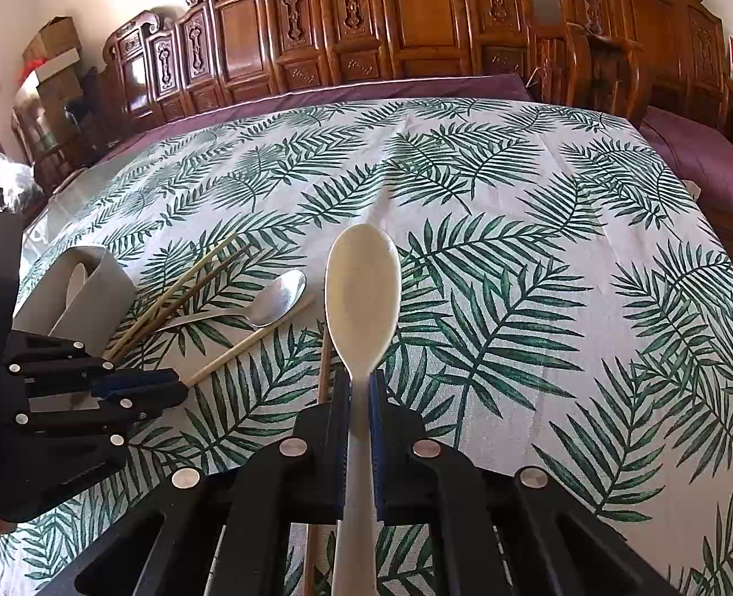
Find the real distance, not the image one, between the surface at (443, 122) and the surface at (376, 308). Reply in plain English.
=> Taking depth into account, the surface at (443, 122) and the surface at (376, 308) are 36.0 cm apart.
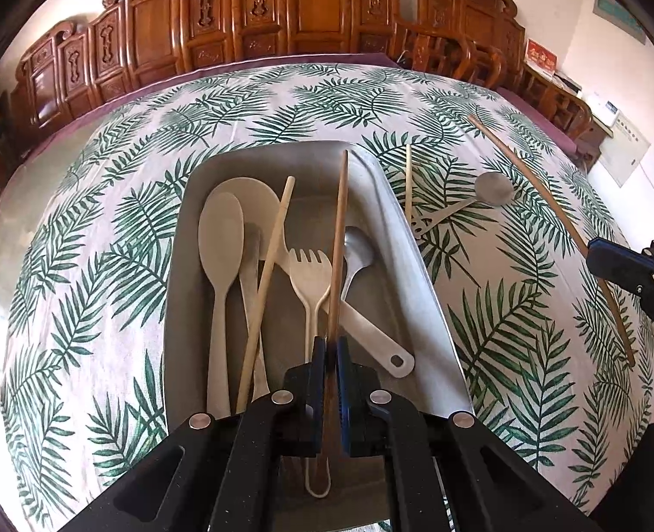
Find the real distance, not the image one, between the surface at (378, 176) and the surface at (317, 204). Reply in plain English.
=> Taking depth into account, the surface at (378, 176) and the surface at (317, 204) are 6.1 cm apart.
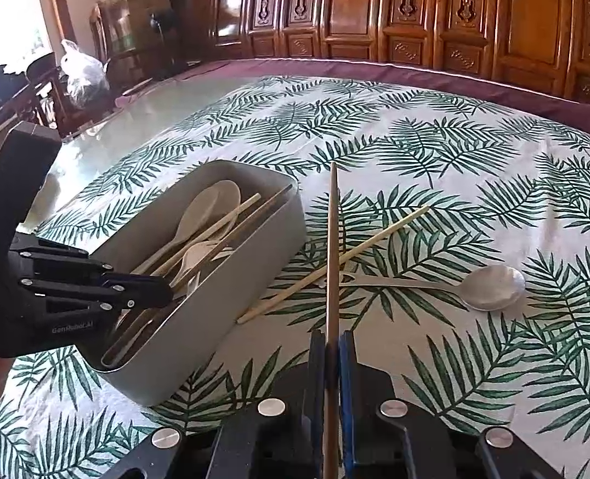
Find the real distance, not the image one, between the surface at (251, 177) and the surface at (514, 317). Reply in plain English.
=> Taking depth into account, the surface at (251, 177) and the surface at (514, 317) are 24.7 cm apart.
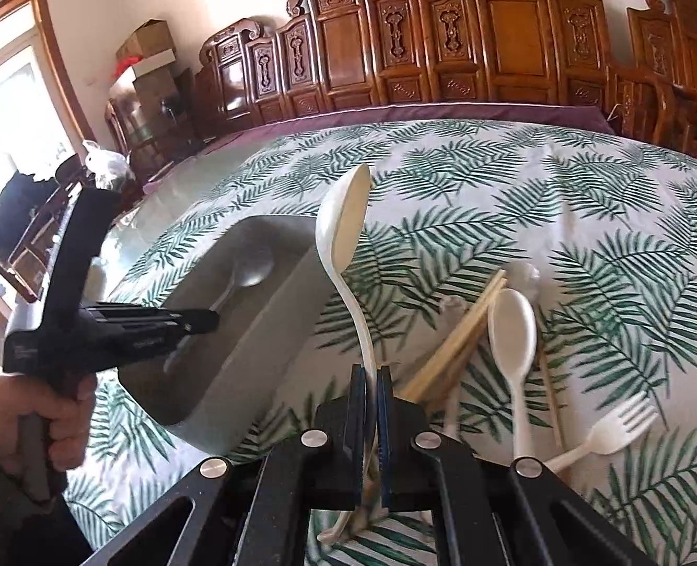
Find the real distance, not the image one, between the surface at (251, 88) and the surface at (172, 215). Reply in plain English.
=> Taking depth into account, the surface at (251, 88) and the surface at (172, 215) are 123.3 cm apart.
